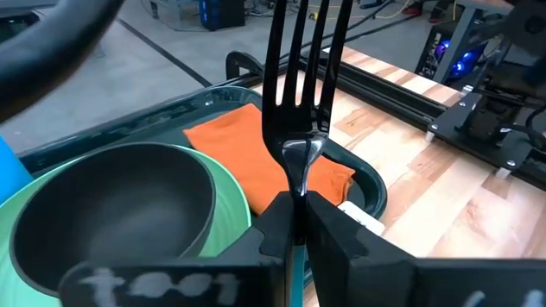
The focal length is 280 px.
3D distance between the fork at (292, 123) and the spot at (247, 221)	0.184 m
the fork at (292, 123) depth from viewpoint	0.101 m
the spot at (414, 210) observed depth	0.335 m
